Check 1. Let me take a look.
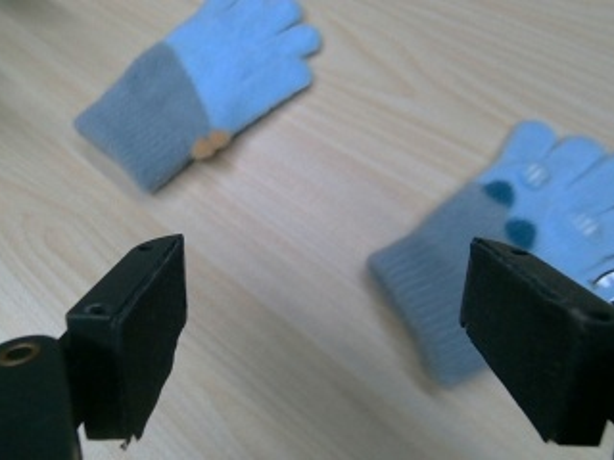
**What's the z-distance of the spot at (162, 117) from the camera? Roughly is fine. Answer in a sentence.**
The distance between the lens and the spot at (162, 117) is 8 in.

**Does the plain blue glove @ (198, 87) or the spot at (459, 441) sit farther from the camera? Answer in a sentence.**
As for the plain blue glove @ (198, 87) and the spot at (459, 441), the farther away is the plain blue glove @ (198, 87).

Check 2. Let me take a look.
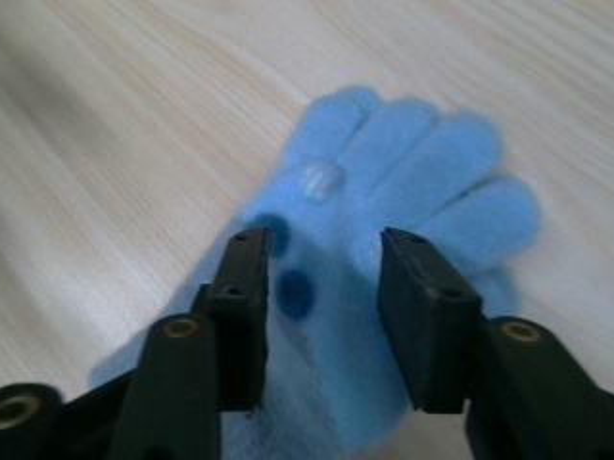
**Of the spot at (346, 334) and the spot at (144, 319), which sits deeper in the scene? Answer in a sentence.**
Checking the spot at (346, 334) against the spot at (144, 319), the farther from the camera turns out to be the spot at (144, 319).

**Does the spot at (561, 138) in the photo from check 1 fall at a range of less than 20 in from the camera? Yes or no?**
Yes

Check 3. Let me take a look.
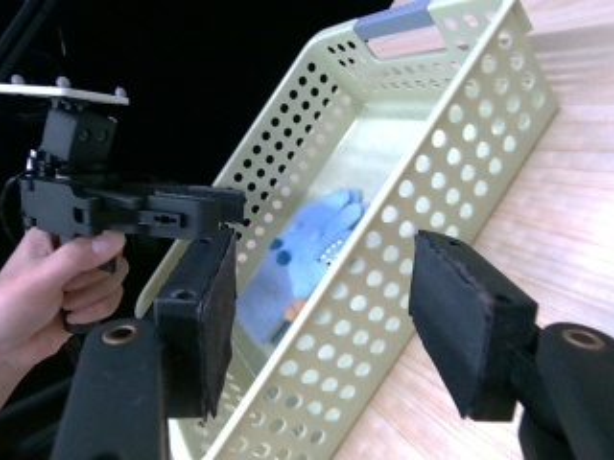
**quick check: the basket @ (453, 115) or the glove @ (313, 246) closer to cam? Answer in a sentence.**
In the comparison between the basket @ (453, 115) and the glove @ (313, 246), the closer to the camera is the basket.

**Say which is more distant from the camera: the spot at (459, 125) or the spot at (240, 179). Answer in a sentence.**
Between the spot at (459, 125) and the spot at (240, 179), the object deeper in the scene is the spot at (240, 179).

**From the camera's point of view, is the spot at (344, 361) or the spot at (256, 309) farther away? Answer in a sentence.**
Out of the spot at (256, 309) and the spot at (344, 361), the one further from the camera is the spot at (256, 309).

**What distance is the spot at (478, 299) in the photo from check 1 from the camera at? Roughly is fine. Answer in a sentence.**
The spot at (478, 299) in the photo from check 1 appears at a camera distance of 4 in.

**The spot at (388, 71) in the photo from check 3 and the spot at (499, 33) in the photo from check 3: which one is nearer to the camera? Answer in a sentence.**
Weighing the spot at (388, 71) in the photo from check 3 against the spot at (499, 33) in the photo from check 3 for camera distance, the nearer is the spot at (499, 33) in the photo from check 3.

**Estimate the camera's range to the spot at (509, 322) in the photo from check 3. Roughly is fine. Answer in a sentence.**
The spot at (509, 322) in the photo from check 3 has a depth from the camera of 2 in.

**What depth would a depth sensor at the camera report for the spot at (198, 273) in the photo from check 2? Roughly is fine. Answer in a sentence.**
The z-distance from the camera to the spot at (198, 273) in the photo from check 2 is 5 in.

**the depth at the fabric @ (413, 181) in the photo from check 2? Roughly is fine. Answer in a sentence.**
In camera coordinates, the fabric @ (413, 181) in the photo from check 2 has a depth of 4 in.

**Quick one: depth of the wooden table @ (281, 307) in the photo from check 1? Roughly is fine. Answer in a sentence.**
The distance from the camera to the wooden table @ (281, 307) in the photo from check 1 is 7 in.

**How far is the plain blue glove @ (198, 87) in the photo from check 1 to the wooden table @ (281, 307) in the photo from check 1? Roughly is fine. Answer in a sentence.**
The 3D distance between the plain blue glove @ (198, 87) in the photo from check 1 and the wooden table @ (281, 307) in the photo from check 1 comes to 5 in.

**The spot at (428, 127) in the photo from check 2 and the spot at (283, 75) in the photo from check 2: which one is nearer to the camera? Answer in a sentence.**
Of the spot at (428, 127) in the photo from check 2 and the spot at (283, 75) in the photo from check 2, the one in front from the camera's view is the spot at (428, 127) in the photo from check 2.

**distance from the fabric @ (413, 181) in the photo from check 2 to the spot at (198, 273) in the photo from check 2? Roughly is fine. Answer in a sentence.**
The fabric @ (413, 181) in the photo from check 2 and the spot at (198, 273) in the photo from check 2 sit about 3 in from each other.

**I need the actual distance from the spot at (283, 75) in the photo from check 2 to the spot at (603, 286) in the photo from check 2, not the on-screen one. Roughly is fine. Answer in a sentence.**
The segment joining the spot at (283, 75) in the photo from check 2 and the spot at (603, 286) in the photo from check 2 has a length of 5 in.

